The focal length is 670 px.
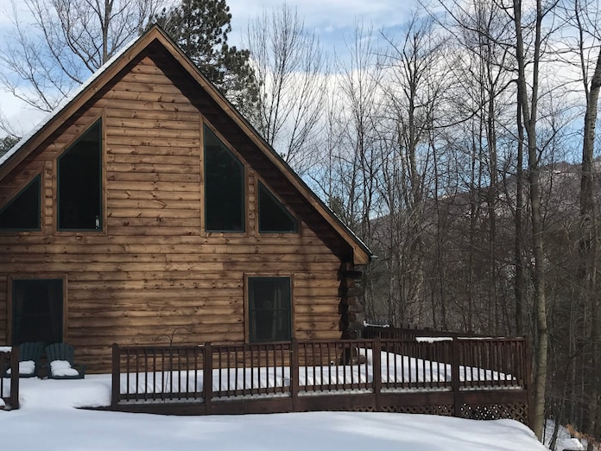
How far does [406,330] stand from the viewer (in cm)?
1640

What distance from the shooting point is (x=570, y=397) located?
23436 mm

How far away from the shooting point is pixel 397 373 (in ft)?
42.1

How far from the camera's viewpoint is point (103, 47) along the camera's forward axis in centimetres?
2479

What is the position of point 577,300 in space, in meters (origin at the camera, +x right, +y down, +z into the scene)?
(8.98, 2.45, 22.78)

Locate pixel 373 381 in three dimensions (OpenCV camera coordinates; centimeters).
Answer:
(126, 272, 1182)

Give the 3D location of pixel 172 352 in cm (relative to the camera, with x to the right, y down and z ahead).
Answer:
(-207, 204, 1066)

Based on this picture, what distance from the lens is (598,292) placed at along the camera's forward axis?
67.5 feet

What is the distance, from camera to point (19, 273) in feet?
41.4

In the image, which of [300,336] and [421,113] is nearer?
[300,336]

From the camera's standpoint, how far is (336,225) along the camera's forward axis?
14294 millimetres

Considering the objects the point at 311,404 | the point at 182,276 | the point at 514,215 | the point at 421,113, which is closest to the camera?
the point at 311,404

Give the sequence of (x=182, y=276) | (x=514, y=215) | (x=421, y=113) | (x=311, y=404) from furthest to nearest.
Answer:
1. (x=421, y=113)
2. (x=514, y=215)
3. (x=182, y=276)
4. (x=311, y=404)

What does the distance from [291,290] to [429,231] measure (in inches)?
695

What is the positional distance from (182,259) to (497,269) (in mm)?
15540

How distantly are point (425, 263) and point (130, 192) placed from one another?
1972 centimetres

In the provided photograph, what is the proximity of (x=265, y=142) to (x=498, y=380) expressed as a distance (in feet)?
21.3

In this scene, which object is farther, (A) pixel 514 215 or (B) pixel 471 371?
(A) pixel 514 215

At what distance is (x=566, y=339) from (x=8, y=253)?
66.2ft

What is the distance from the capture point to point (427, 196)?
3063 cm

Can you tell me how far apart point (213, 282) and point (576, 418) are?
58.5ft

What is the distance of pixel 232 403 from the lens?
1103cm

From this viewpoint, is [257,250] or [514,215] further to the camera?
[514,215]
